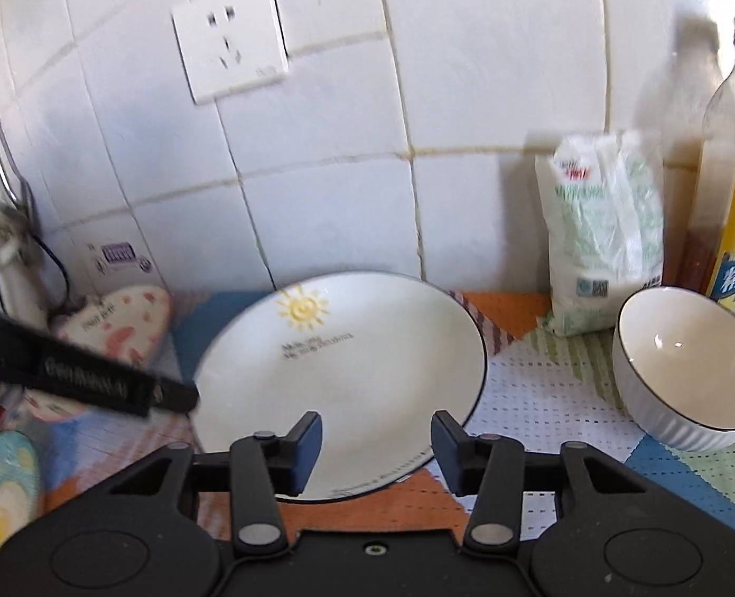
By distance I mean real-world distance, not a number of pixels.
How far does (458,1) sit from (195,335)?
365 mm

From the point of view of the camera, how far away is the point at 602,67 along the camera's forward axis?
8.05 inches

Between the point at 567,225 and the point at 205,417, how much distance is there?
0.27 metres

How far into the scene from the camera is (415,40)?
0.756 feet

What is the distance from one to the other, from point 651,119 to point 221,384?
0.38m

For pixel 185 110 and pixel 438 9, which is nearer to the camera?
pixel 438 9

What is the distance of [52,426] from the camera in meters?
0.29

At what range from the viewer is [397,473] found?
7.17 inches

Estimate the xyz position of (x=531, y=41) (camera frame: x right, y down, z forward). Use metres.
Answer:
(0.110, -0.180, 0.210)

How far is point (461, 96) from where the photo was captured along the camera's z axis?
0.819ft

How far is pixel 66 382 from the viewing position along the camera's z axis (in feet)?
0.32

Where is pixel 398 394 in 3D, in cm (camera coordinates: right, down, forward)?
(2.0, 6.3, 25.1)

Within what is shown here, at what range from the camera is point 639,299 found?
21.3 centimetres

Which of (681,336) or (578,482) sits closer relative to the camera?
(578,482)

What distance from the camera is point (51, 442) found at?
27.3cm

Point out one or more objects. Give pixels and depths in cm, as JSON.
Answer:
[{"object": "carrot-and-bunny plate", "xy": [116, 322], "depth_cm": 40.3}, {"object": "wall socket", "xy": [229, 57], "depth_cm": 25.4}, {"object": "white bag", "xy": [607, 231], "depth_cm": 22.8}, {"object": "white ribbed bowl", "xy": [691, 369], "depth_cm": 19.4}, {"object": "white sun plate", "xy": [343, 369], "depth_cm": 28.1}]

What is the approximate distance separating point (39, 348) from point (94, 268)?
45.7cm

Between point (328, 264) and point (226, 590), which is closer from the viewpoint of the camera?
point (226, 590)
